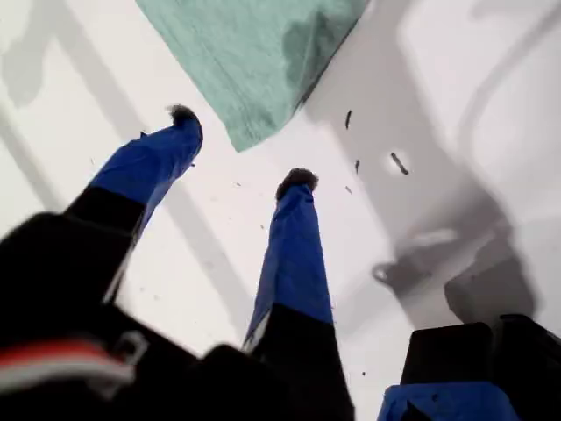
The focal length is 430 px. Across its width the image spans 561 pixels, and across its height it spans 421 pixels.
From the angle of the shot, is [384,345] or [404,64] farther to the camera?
[384,345]

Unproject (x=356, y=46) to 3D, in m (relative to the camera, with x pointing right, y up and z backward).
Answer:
(0.041, 0.085, -0.225)

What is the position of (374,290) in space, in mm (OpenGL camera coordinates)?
(64, -53, -284)

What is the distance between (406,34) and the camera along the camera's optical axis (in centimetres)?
20.9

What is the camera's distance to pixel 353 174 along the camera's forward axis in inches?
10.04

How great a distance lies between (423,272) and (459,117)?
9.6 cm

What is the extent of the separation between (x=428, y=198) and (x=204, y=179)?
0.521 ft

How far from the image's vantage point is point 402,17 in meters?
0.207

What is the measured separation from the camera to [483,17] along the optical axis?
0.189 meters

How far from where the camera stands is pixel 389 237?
0.262 metres

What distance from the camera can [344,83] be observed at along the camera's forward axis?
0.775 ft

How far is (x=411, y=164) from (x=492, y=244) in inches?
2.37

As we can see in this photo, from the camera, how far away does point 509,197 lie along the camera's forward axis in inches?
8.51

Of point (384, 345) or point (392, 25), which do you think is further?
point (384, 345)

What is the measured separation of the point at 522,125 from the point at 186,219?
0.784ft

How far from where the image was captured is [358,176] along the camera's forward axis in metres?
0.254
